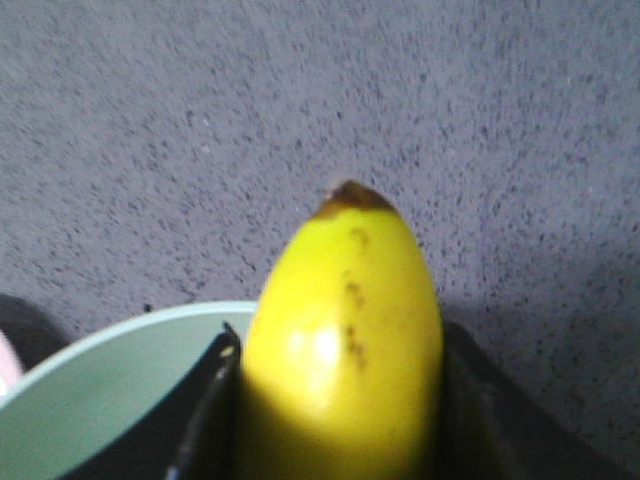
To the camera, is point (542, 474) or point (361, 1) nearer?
point (542, 474)

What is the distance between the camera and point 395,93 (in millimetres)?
293

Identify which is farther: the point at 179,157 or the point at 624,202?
the point at 179,157

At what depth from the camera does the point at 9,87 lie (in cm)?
37.2

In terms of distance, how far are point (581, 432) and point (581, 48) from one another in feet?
0.602

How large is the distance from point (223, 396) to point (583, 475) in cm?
5.2

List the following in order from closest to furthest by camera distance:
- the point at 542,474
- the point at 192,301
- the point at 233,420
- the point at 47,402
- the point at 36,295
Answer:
the point at 542,474
the point at 233,420
the point at 47,402
the point at 192,301
the point at 36,295

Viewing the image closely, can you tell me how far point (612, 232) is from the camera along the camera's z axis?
0.776 feet

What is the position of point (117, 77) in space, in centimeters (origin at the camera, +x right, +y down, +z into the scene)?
(-12.6, -10.1, 35.0)

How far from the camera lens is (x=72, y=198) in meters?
0.314

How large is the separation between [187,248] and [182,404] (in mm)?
202

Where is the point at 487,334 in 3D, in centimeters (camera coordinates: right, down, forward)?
(6.8, 3.9, 23.1)

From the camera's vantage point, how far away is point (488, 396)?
86mm

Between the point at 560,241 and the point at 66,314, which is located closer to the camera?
the point at 560,241

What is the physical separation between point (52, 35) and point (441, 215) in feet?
0.989

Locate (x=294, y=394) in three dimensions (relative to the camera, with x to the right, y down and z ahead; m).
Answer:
(-0.004, 0.024, 0.091)

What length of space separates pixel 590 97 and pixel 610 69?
0.74 inches

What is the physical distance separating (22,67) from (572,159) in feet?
1.138

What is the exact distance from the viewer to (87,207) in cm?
30.9

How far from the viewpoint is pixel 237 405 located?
103mm

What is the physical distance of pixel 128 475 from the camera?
0.226 ft

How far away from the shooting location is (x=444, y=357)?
10.0 cm

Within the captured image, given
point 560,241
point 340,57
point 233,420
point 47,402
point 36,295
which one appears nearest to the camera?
point 233,420
